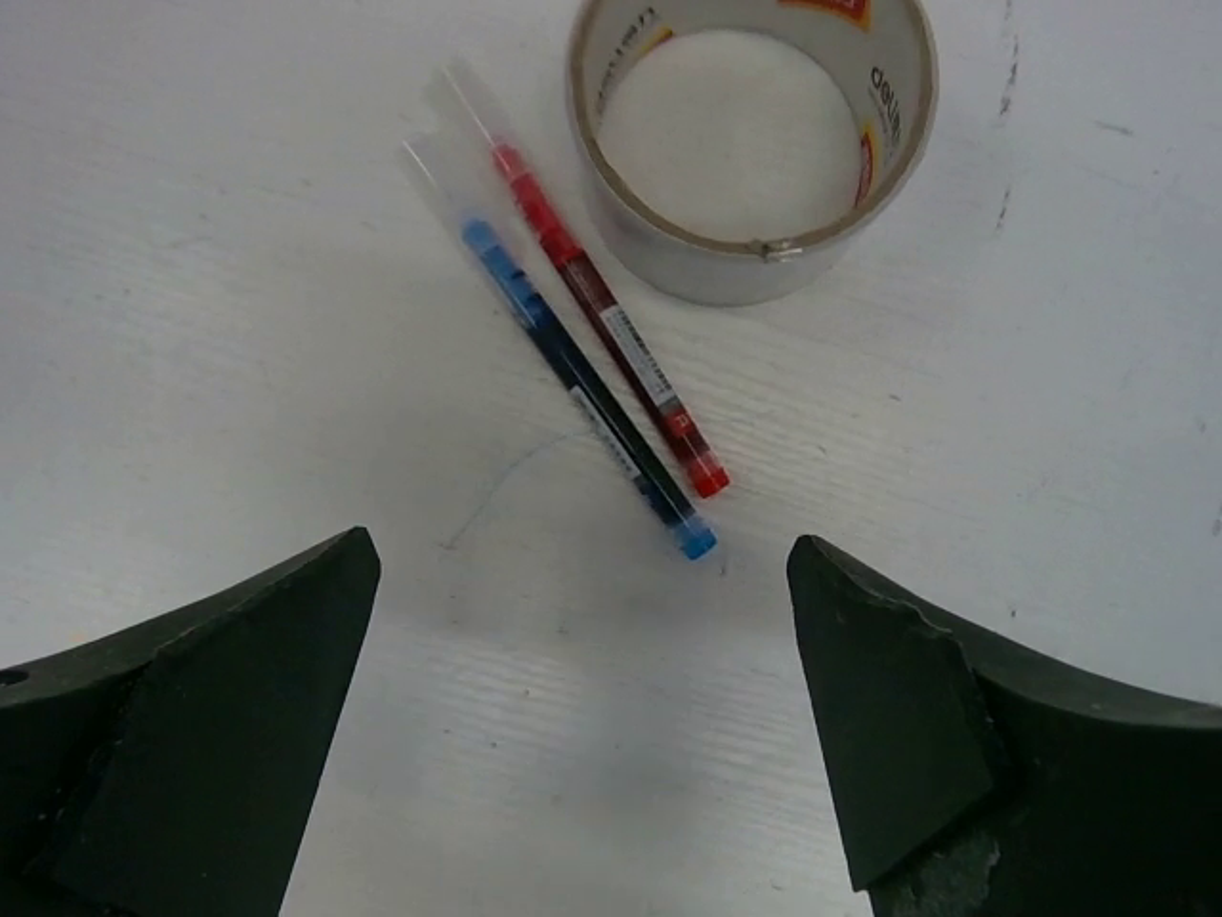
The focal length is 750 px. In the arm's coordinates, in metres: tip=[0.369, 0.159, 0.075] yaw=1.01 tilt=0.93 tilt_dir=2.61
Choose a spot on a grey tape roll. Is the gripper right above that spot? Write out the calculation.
Grey tape roll: at (871, 46)
Going straight down, the gripper lands at: (598, 538)
Error right in the image ≈ 0.069 m
Error up in the image ≈ 0.126 m
Image right, in the arm's axes = (cos(yaw), sin(yaw)) = (cos(1.01), sin(1.01)) = (0.532, 0.847)
Image up, in the arm's axes = (-sin(yaw), cos(yaw)) = (-0.847, 0.532)
Move = error right × image right + error up × image up = 0.069 × (0.532, 0.847) + 0.126 × (-0.847, 0.532) = (-0.070, 0.125) m
New position = tip + move = (0.369, 0.159) + (-0.070, 0.125) = (0.299, 0.284) m
Length of the move = √((-0.070)² + 0.125²) = 0.143 m
Lined up (within 0.02 m)? 0.143 ≥ 0.02, so no
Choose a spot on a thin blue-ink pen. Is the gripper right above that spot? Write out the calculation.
Thin blue-ink pen: at (461, 205)
Going straight down, the gripper lands at: (598, 538)
Error right in the image ≈ -0.040 m
Error up in the image ≈ 0.095 m
Image right, in the arm's axes = (cos(yaw), sin(yaw)) = (cos(1.01), sin(1.01)) = (0.532, 0.847)
Image up, in the arm's axes = (-sin(yaw), cos(yaw)) = (-0.847, 0.532)
Move = error right × image right + error up × image up = -0.040 × (0.532, 0.847) + 0.095 × (-0.847, 0.532) = (-0.102, 0.017) m
New position = tip + move = (0.369, 0.159) + (-0.102, 0.017) = (0.267, 0.176) m
Length of the move = √((-0.102)² + 0.017²) = 0.103 m
Lined up (within 0.02 m)? 0.103 ≥ 0.02, so no
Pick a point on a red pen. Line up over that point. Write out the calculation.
Red pen: at (464, 86)
Going straight down, the gripper lands at: (598, 538)
Error right in the image ≈ -0.040 m
Error up in the image ≈ 0.130 m
Image right, in the arm's axes = (cos(yaw), sin(yaw)) = (cos(1.01), sin(1.01)) = (0.532, 0.847)
Image up, in the arm's axes = (-sin(yaw), cos(yaw)) = (-0.847, 0.532)
Move = error right × image right + error up × image up = -0.040 × (0.532, 0.847) + 0.130 × (-0.847, 0.532) = (-0.131, 0.035) m
New position = tip + move = (0.369, 0.159) + (-0.131, 0.035) = (0.238, 0.194) m
Length of the move = √((-0.131)² + 0.035²) = 0.136 m
Lined up to begin with (within 0.02 m)? 0.136 ≥ 0.02, so no
